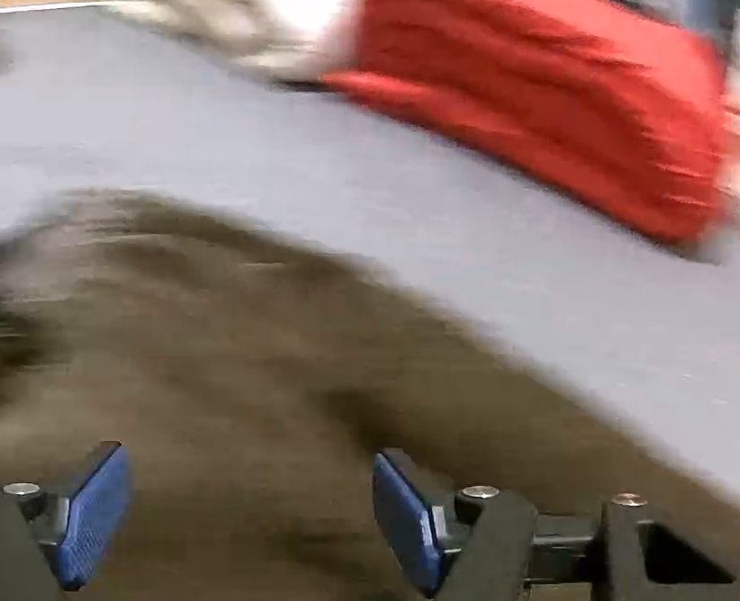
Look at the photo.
Would you say the spot at (737, 225) lies more than 90 in from where the camera is? Answer yes or no.
No
The spot at (456, 158) and the spot at (210, 293): which is further from the camera?
The spot at (456, 158)
What is the depth value of the spot at (235, 6)?
About 40.0 in
From this vantage point, how far off is the spot at (560, 147)?
About 32.7 in
how far away is the spot at (185, 228) from the camera in this shot
About 18.6 in
